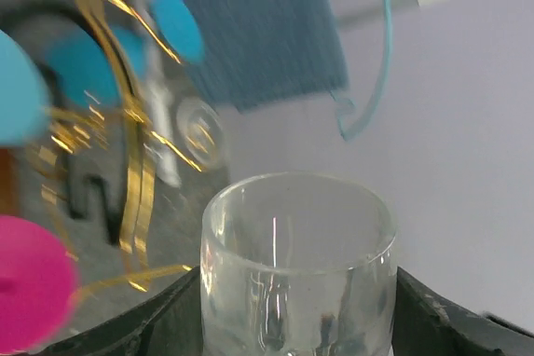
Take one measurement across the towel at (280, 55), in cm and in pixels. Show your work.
True size ~ 20.2 cm
Edge pixels: (206, 55), (343, 55)
Size in the image = 343 - 206 = 137 px
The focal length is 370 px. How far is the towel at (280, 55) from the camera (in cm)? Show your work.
Distance from the camera = focal length * true size / size in the image = 370 * 20.2 / 137 = 54.6 cm
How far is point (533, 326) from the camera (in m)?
0.744
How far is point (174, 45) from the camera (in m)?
0.385
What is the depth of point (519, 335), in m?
0.078
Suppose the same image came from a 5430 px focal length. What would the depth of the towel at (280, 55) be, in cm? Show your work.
Distance from the camera = focal length * true size / size in the image = 5430 * 20.2 / 137 = 800.6 cm
